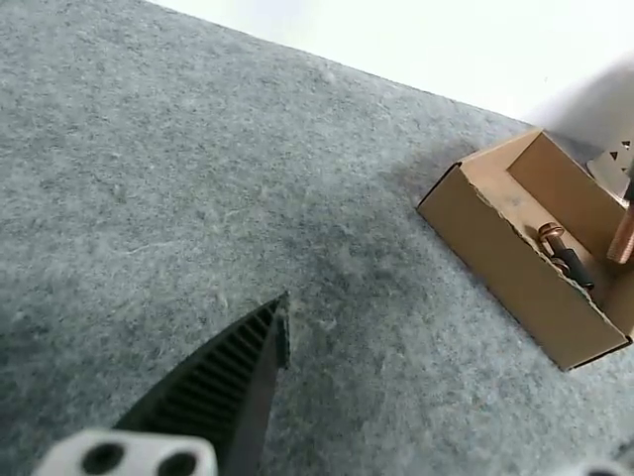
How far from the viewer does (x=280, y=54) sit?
15.32 inches

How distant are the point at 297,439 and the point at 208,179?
0.508ft

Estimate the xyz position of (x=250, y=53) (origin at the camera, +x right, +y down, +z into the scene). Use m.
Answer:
(-0.056, -0.152, 0.371)

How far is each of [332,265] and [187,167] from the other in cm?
10.6

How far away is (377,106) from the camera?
40.5 cm

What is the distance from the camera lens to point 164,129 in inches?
11.11

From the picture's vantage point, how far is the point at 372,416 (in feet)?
0.73

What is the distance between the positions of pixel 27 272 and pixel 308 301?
0.437 feet

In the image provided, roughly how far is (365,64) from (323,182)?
182 mm

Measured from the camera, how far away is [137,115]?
0.918ft

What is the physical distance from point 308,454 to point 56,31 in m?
0.30

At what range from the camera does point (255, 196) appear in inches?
10.98

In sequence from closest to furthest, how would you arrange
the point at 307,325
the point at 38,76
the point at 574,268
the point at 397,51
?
the point at 307,325
the point at 38,76
the point at 574,268
the point at 397,51

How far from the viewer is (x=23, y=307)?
185 millimetres

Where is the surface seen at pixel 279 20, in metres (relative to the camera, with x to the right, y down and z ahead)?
(-0.032, -0.186, 0.387)

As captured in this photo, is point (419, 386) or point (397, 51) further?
point (397, 51)

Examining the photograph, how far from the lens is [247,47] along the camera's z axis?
37.6cm

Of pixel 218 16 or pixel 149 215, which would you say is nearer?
pixel 149 215

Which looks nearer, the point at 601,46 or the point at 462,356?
the point at 462,356

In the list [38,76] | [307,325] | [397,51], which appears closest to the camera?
[307,325]

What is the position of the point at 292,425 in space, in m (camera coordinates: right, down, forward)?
(-0.011, 0.085, 0.202)

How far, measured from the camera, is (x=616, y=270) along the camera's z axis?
0.40 m
